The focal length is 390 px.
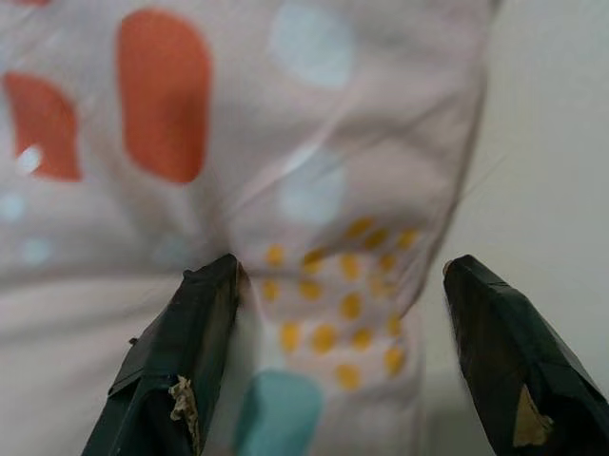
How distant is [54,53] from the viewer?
81 millimetres

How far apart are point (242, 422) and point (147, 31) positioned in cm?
9.5

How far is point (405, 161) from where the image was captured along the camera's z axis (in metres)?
0.097

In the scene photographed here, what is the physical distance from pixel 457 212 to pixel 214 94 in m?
0.082

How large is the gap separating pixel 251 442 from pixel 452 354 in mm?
60

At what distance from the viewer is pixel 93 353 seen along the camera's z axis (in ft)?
0.315

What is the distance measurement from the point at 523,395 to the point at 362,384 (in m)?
0.043

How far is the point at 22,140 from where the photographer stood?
8.2 cm

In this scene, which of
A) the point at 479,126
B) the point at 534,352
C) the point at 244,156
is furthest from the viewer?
the point at 479,126

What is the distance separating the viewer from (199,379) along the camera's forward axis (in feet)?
0.237

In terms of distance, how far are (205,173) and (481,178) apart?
0.098 meters

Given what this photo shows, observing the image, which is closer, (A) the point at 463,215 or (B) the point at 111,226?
(B) the point at 111,226

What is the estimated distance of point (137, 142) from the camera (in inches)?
3.59

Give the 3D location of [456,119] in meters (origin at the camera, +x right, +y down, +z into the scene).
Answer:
(0.038, -0.027, 0.097)

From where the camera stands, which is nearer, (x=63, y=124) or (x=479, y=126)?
(x=63, y=124)

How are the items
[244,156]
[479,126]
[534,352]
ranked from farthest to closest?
[479,126] → [244,156] → [534,352]

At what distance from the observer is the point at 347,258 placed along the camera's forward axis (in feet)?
0.319

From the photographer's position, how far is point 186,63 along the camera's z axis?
0.251 ft

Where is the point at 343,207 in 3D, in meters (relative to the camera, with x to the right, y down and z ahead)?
(0.010, -0.004, 0.094)

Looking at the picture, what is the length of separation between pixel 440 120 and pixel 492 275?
4.0 cm

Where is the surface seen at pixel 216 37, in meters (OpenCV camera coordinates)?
(-0.017, -0.037, 0.076)

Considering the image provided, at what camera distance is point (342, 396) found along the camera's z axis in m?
0.103
